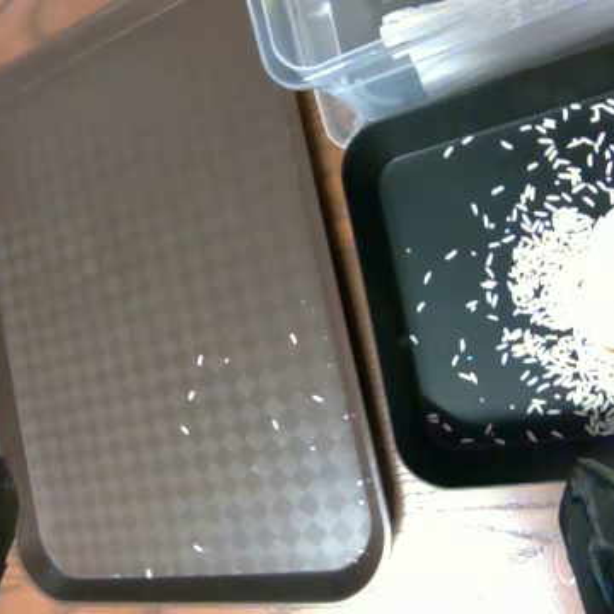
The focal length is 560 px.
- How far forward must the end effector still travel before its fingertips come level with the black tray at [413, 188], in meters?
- 0.241m
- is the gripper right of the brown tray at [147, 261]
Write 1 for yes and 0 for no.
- 1
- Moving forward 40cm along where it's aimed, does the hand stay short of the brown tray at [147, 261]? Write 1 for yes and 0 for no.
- 0
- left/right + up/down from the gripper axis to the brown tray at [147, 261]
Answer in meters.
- left: 0.095m / down: 0.062m
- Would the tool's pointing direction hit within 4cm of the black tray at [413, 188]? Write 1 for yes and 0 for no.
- 0
